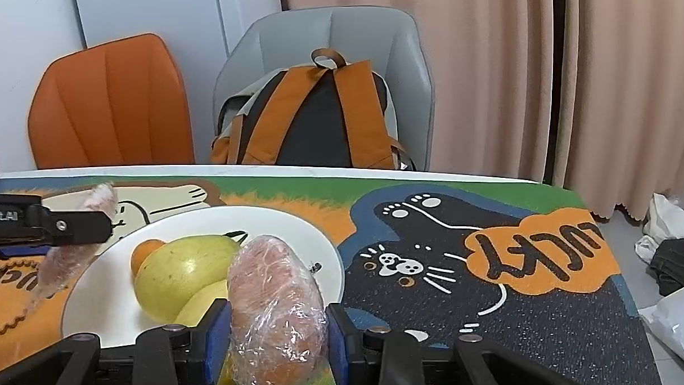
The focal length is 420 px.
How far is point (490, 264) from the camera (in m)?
0.313
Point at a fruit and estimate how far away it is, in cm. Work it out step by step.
Location: (185, 265)
Opposite edges: (140, 305), (223, 235)
Span in pixels = √((223 − 140)² + (305 − 235)²) = 109 px
Actual span ≈ 7.6 cm
Depth = focal length × actual span ÷ span in pixels = 420 × 7.6 ÷ 109 = 29.3 cm
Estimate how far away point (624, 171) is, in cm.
125.3
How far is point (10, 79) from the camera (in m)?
0.940
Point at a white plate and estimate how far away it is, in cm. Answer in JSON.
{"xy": [100, 305], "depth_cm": 29.8}
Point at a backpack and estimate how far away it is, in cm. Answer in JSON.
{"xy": [316, 115], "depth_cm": 72.8}
